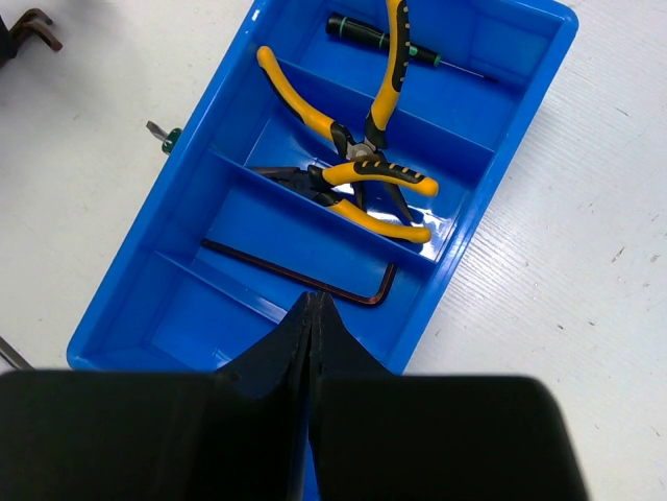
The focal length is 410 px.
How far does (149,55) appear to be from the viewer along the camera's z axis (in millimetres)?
380

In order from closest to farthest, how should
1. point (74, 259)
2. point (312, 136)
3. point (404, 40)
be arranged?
1. point (404, 40)
2. point (312, 136)
3. point (74, 259)

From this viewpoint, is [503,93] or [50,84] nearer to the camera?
[503,93]

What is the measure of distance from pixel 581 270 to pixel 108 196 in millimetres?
403

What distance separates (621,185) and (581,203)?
32mm

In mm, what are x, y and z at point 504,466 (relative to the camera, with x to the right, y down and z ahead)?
(12, 15, 29)

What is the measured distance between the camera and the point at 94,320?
0.889 feet

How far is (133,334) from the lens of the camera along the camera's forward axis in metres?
0.31

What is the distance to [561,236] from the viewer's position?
309mm

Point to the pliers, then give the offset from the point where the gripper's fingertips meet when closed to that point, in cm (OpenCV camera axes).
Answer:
(365, 167), offset (2.8, -7.7, 12.9)

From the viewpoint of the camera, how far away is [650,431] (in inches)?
11.24

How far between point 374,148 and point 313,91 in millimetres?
70

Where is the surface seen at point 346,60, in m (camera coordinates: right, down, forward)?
(0.011, -0.168, 0.347)

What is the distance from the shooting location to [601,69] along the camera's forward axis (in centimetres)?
31.7

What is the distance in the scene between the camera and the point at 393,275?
1.033 feet

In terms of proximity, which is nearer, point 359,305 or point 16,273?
point 359,305

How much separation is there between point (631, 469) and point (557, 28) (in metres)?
0.30

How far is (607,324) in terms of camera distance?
0.974 ft
